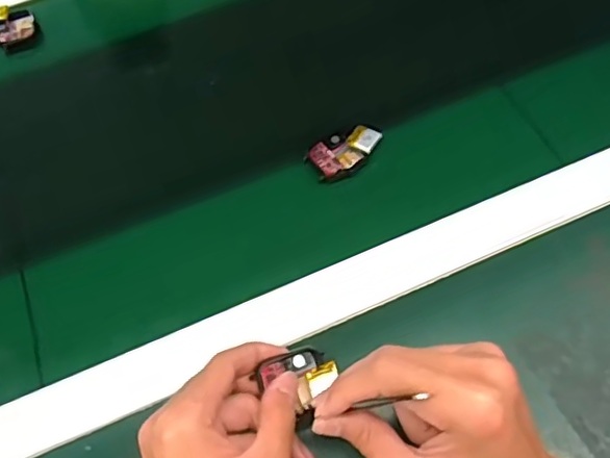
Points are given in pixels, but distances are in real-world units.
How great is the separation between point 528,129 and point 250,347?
1.430ft

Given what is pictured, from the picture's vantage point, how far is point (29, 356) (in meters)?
0.416

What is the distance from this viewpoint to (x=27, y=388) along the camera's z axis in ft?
1.338

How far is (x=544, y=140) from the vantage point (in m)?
0.645

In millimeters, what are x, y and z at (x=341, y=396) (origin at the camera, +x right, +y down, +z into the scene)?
(18, 84, 309)

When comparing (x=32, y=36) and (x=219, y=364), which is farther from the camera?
(x=32, y=36)

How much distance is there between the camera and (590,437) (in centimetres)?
36.8

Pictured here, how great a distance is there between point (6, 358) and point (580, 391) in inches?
14.59

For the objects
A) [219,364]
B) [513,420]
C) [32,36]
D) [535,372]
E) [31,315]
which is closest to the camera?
[513,420]

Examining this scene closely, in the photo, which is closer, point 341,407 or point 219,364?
point 341,407

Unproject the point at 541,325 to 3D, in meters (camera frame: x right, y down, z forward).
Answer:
(0.155, 0.063, 0.403)

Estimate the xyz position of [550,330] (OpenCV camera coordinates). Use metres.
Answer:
(0.159, 0.066, 0.400)

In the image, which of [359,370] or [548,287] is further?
[548,287]

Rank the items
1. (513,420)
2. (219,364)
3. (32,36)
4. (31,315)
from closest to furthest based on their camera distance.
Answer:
(513,420) → (219,364) → (31,315) → (32,36)

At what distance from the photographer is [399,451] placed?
313mm

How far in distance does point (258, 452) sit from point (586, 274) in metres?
0.252

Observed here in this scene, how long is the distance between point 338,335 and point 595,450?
0.551ft

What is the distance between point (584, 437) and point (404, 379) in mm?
153

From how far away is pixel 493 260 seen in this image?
1.402ft

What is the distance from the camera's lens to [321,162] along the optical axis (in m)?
0.477

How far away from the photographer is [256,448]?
1.060 feet

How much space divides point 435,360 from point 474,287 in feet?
0.435

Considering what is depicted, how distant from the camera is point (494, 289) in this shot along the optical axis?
16.46 inches
